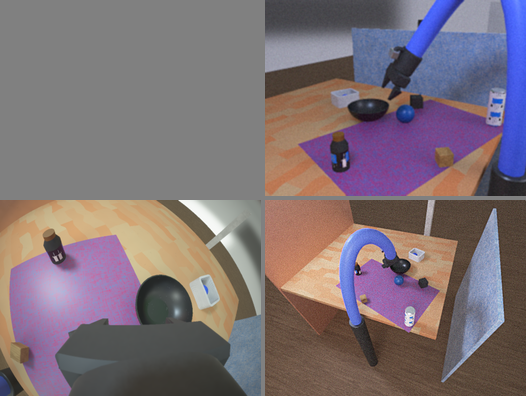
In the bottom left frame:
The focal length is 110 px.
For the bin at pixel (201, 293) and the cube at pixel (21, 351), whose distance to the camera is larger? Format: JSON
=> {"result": "bin"}
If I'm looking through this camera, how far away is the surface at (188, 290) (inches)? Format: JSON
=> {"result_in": 13.6}
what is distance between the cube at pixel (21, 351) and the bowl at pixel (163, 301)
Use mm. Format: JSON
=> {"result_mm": 387}
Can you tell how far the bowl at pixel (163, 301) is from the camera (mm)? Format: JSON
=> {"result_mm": 300}
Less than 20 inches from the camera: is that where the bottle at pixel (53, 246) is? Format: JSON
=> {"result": true}
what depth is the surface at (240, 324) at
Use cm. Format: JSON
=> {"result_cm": 49.3}
